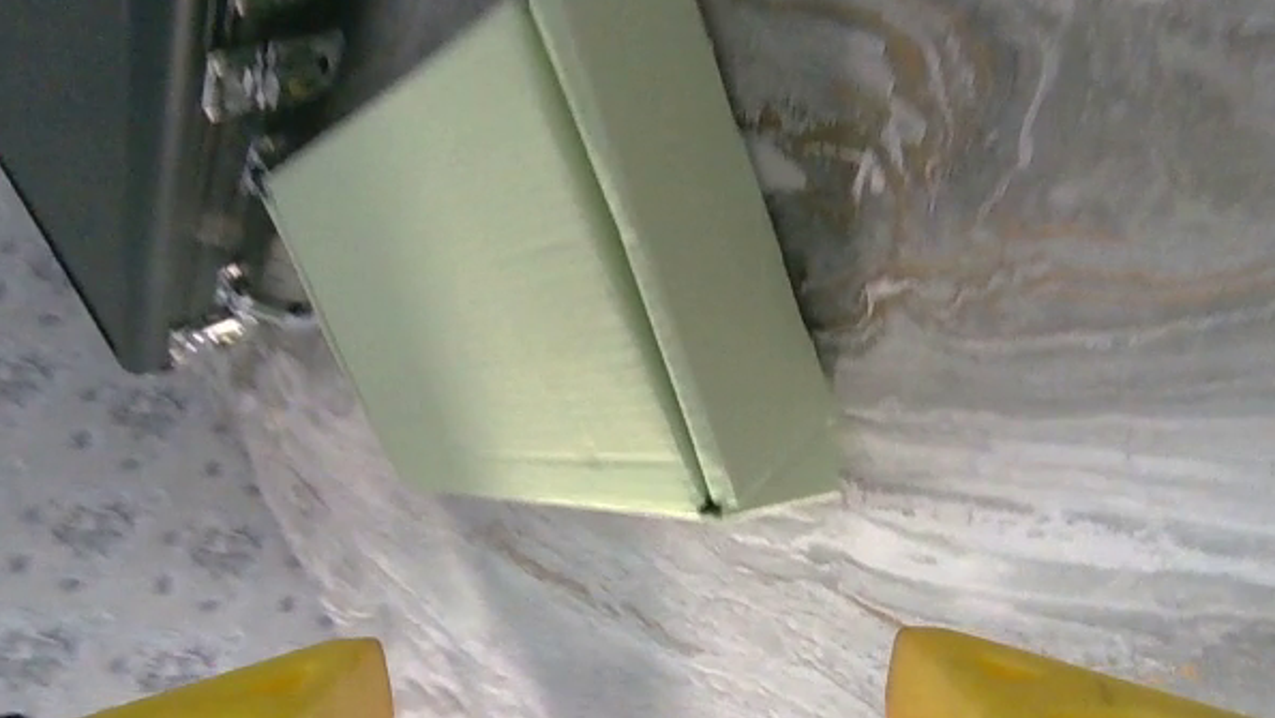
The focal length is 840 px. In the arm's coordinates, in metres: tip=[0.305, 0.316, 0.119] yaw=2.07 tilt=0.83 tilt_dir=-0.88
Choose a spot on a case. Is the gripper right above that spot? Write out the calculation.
Case: at (71, 58)
Going straight down, the gripper lands at: (1036, 342)
Gap right in the picture ≈ -0.272 m
Gap up in the picture ≈ 0.021 m
Picture right, in the arm's axes = (cos(yaw), sin(yaw)) = (cos(2.07), sin(2.07)) = (-0.479, 0.878)
Picture up, in the arm's axes = (-sin(yaw), cos(yaw)) = (-0.878, -0.479)
Move = gap right × picture right + gap up × picture up = -0.272 × (-0.479, 0.878) + 0.021 × (-0.878, -0.479) = (0.112, -0.249) m
Target = tip + move = (0.305, 0.316) + (0.112, -0.249) = (0.417, 0.067) m
Distance to move = √(0.112² + (-0.249)²) = 0.273 m
Lined up (within 0.02 m)? 0.273 ≥ 0.02, so no
